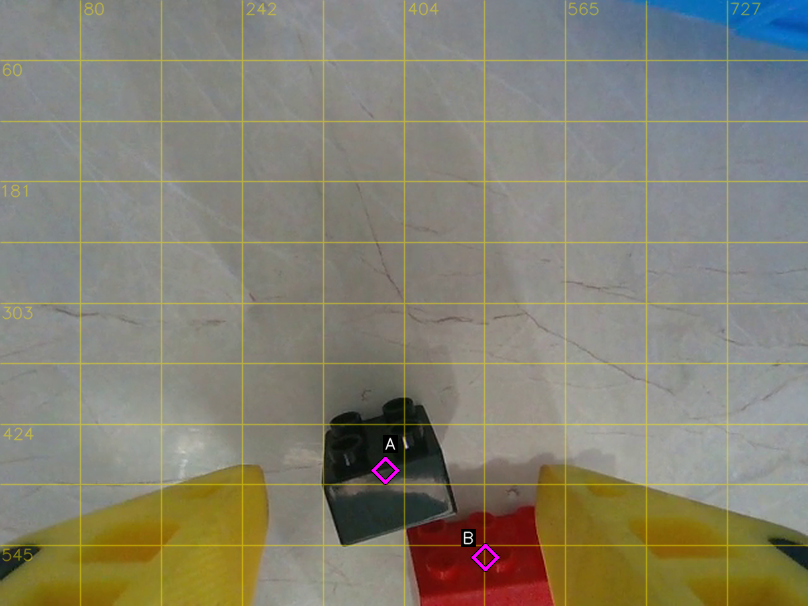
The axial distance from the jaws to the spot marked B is 27 mm.
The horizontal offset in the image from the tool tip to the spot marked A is 4 mm to the left.
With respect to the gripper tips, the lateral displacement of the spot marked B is 25 mm to the right.
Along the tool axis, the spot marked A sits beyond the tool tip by 28 mm.
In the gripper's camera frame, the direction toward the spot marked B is down.
